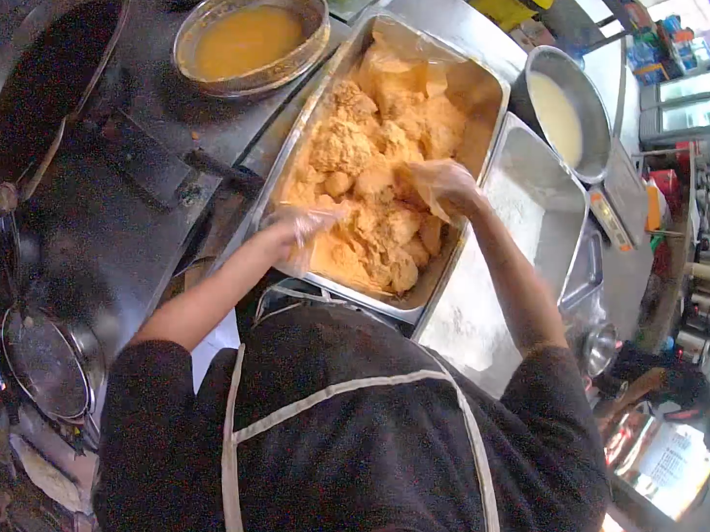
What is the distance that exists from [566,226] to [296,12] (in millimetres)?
829

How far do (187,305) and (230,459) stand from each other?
0.730 feet

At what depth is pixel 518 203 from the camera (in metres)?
0.62

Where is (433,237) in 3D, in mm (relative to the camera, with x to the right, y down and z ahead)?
(141, -50, 520)

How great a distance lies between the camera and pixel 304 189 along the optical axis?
20.86 inches

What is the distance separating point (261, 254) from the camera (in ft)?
1.23

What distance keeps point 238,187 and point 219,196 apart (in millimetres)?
42

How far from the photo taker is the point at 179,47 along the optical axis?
36.2cm

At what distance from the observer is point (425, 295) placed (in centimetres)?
49.9

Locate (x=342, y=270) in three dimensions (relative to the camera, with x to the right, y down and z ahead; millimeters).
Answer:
(-22, 7, 527)

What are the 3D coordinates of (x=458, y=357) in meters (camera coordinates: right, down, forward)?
(0.241, 0.212, 0.642)

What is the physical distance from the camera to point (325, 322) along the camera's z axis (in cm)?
41.4

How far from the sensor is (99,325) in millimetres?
469

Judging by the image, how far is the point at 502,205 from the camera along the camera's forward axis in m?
0.61

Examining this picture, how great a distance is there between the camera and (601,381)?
2.616 feet
